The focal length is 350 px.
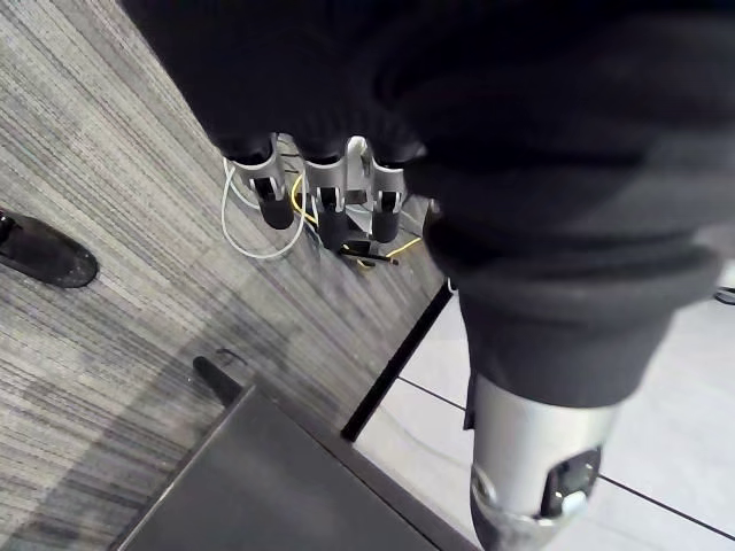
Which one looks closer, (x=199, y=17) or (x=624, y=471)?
(x=199, y=17)

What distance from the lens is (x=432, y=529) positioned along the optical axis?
0.761 feet

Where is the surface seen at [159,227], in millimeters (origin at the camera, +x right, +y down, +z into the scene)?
(-342, -98, 543)

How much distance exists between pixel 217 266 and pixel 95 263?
0.552 feet

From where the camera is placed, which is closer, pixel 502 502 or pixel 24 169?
pixel 502 502

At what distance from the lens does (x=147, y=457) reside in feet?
1.933

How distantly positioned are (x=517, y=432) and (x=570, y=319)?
23 millimetres

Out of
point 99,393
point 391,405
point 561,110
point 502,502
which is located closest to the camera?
point 561,110

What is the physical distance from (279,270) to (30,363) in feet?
1.258

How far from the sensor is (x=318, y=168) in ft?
0.403

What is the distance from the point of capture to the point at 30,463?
48.3cm

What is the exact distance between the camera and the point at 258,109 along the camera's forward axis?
0.069m

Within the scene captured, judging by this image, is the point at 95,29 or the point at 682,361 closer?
the point at 95,29

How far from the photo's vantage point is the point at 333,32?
4.6cm

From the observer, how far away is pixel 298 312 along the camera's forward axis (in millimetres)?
729

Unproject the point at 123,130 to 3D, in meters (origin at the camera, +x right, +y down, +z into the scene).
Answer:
(-0.365, -0.231, 0.496)

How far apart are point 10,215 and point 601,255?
0.618 metres

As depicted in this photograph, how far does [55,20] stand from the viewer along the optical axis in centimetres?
43.1

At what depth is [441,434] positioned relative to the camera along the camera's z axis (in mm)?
742

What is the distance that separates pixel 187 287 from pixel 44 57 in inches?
13.83

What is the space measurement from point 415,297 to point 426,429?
0.347 meters

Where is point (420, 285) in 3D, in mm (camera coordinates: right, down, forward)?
(126, -11, 968)

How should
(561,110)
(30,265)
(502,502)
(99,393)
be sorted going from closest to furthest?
1. (561,110)
2. (502,502)
3. (30,265)
4. (99,393)
